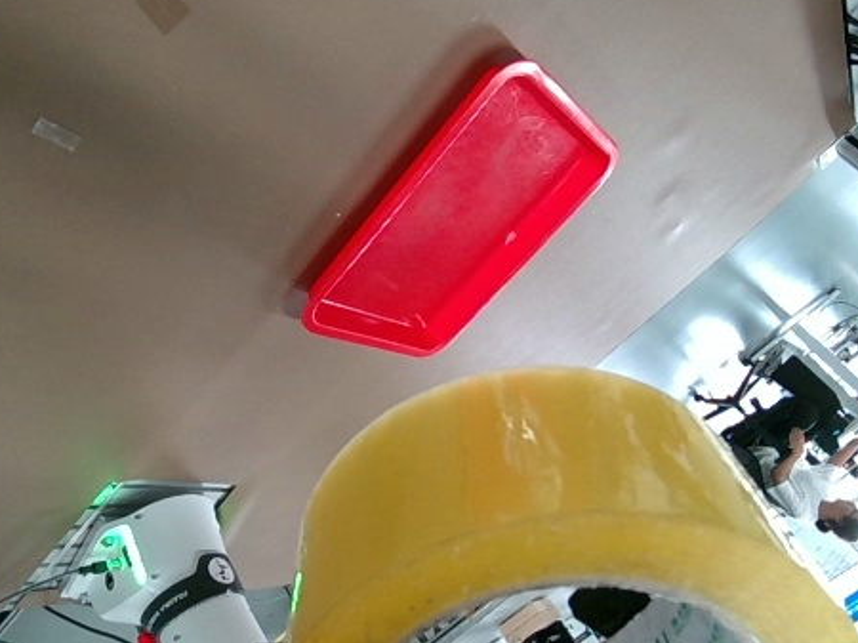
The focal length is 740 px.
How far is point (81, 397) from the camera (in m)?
0.726
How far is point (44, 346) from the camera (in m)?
0.649
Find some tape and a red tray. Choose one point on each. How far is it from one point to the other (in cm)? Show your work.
Tape: at (496, 485), depth: about 12.3 cm
Red tray: at (517, 155), depth: about 77.5 cm
Offset in the image plane: about 30.6 cm
Depth offset = 77.5 - 12.3 = 65.2 cm
Straight-line distance = sqrt(offset in the image plane^2 + depth offset^2) = sqrt(30.6^2 + 65.2^2) = 72.0 cm
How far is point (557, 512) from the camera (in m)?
0.116
